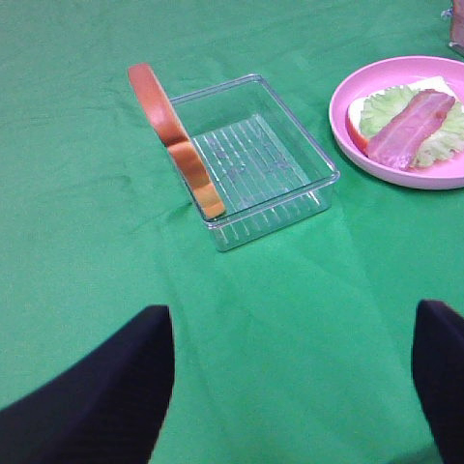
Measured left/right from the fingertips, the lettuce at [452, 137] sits 17.3 centimetres to the right.
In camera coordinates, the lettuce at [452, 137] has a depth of 49.4 centimetres.
